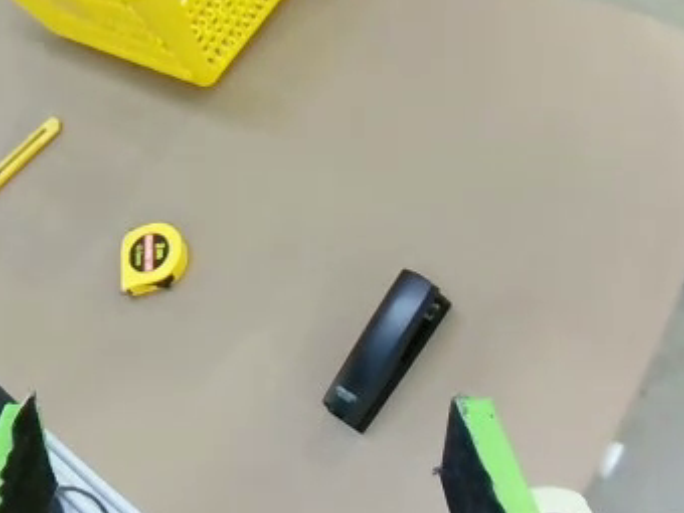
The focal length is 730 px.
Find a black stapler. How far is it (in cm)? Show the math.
Pixel: (389, 345)
Edges: (339, 420), (430, 282)
Span in the image = sqrt((430 - 339)**2 + (420 - 282)**2) = 165 px
Physical span ~ 11.5 cm
Depth = focal length * physical span / span in the image = 730 * 11.5 / 165 = 50.9 cm
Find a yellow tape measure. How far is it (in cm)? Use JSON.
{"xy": [153, 258], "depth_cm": 62.9}
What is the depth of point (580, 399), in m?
0.459
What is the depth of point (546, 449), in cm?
45.1
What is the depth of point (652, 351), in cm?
45.6
